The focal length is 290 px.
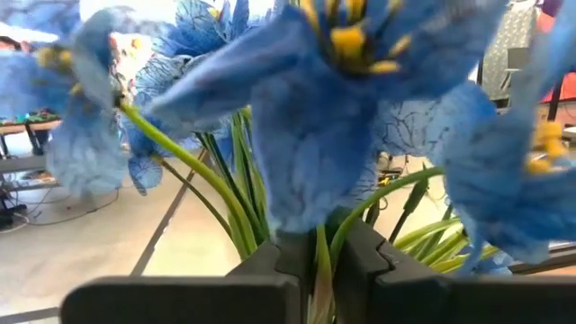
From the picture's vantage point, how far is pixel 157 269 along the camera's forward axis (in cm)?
179.9

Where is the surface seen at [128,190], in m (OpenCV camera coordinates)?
(-1.716, 0.272, 3.062)

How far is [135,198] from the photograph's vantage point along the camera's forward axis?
2840 mm

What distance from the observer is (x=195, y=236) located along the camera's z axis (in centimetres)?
214.4

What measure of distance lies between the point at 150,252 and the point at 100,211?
1.011m

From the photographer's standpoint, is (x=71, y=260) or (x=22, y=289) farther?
(x=71, y=260)

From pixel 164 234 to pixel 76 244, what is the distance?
627mm

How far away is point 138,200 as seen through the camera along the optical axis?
2.788 metres

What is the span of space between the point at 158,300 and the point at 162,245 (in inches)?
89.76

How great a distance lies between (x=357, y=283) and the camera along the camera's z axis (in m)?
0.062

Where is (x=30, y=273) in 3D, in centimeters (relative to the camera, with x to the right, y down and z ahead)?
(-166.2, 69.3, 184.1)

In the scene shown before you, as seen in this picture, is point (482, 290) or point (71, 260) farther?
point (71, 260)

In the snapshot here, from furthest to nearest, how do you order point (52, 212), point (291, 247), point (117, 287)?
point (52, 212) > point (291, 247) > point (117, 287)

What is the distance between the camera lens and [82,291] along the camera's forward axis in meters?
0.035

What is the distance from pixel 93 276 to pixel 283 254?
2.176 meters

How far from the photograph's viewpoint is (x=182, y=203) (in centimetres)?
268.5

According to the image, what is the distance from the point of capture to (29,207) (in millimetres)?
2731

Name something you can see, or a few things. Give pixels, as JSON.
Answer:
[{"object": "blue sprig", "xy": [324, 117]}]
